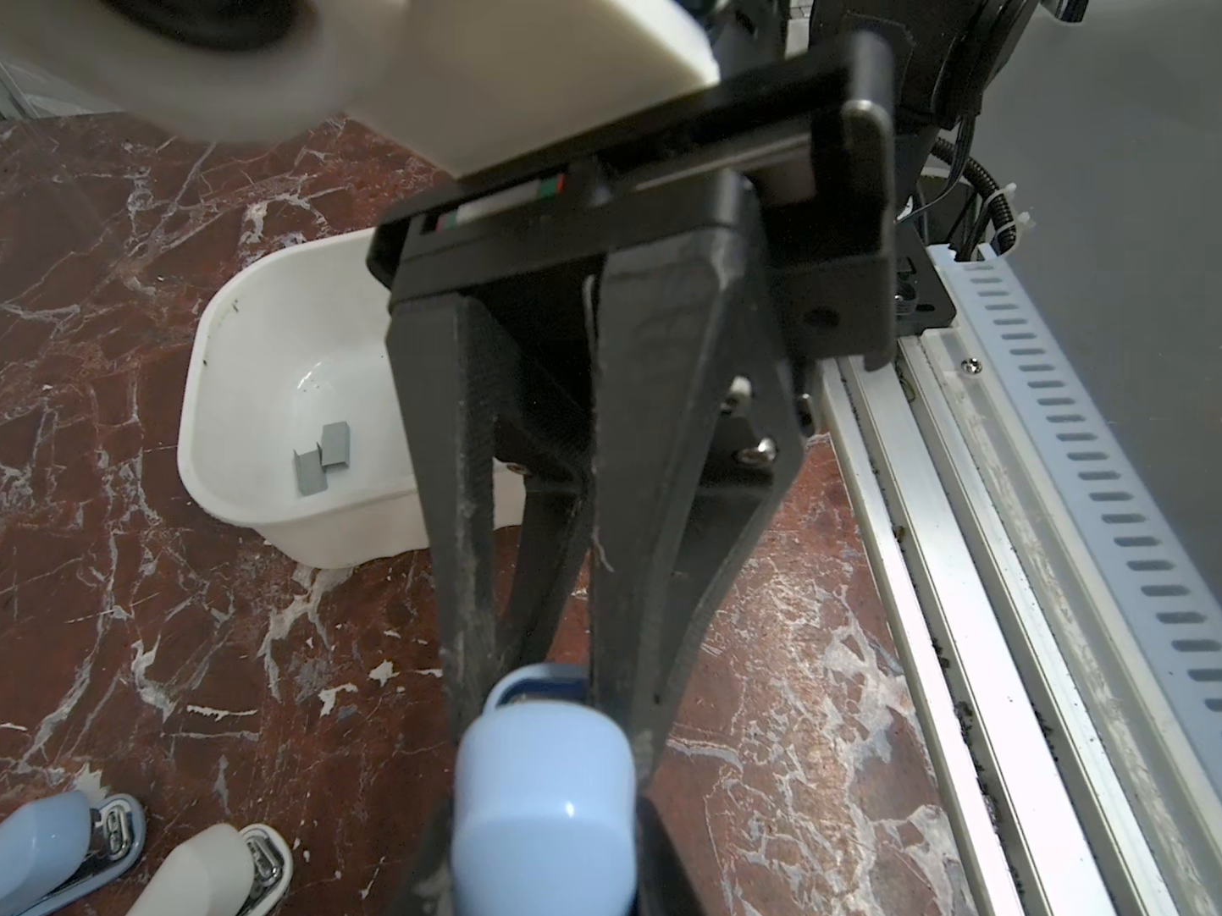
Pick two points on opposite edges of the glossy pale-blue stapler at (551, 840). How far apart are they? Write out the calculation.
Actual size ≈ 2.3 cm
Endpoints: (450, 840), (637, 840)
Apparent size = 637 - 450 = 187 px
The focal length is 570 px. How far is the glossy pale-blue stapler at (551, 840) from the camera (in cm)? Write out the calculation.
Distance = focal length * actual size / apparent size = 570 * 2.3 / 187 = 7.0 cm
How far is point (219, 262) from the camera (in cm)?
41.2
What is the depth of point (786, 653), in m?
0.242
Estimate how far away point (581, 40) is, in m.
0.075
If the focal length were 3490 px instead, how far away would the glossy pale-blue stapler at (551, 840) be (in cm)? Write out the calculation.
Distance = focal length * actual size / apparent size = 3490 * 2.3 / 187 = 42.9 cm
